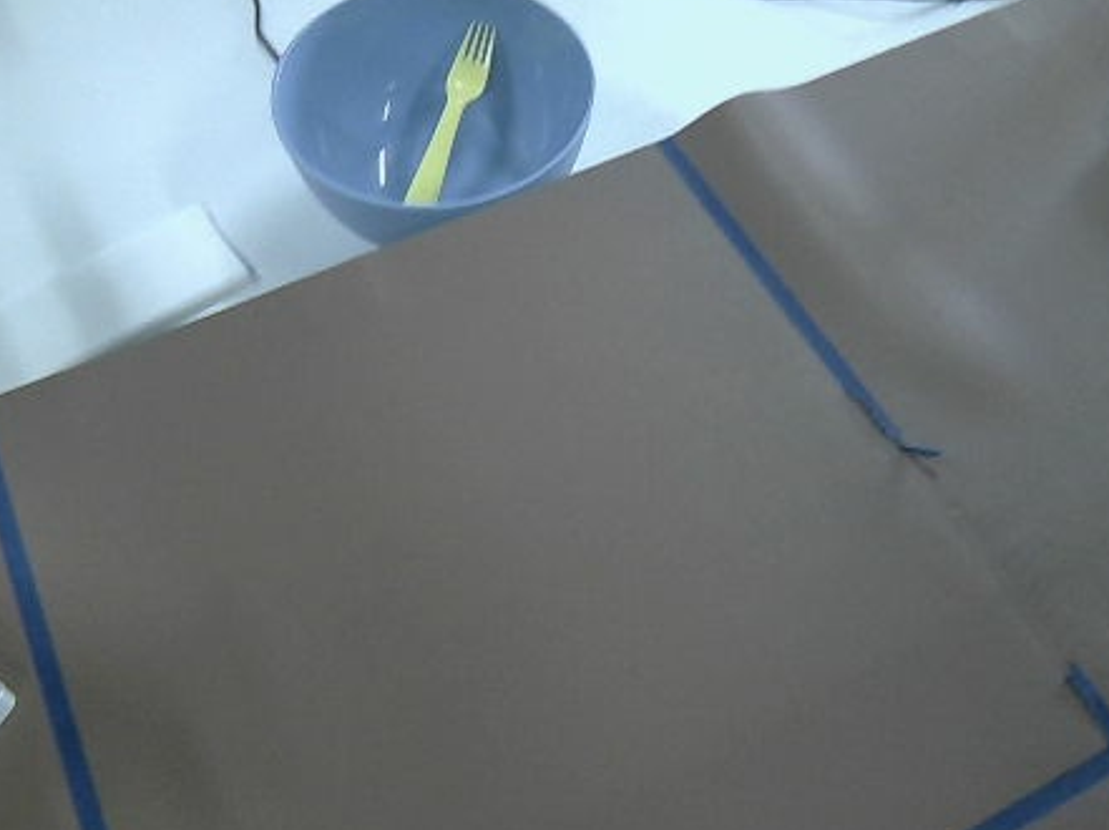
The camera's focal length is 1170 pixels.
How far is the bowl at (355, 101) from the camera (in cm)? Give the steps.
True span ≈ 20.8 cm
Edge pixels: (290, 151), (576, 39)
Span in pixels = sqrt((576 - 290)^2 + (151 - 39)^2) = 307 px
Depth = focal length * true span / span in pixels = 1170 * 20.8 / 307 = 79.3 cm
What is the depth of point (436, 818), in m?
0.489
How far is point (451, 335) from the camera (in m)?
0.635
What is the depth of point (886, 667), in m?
0.527
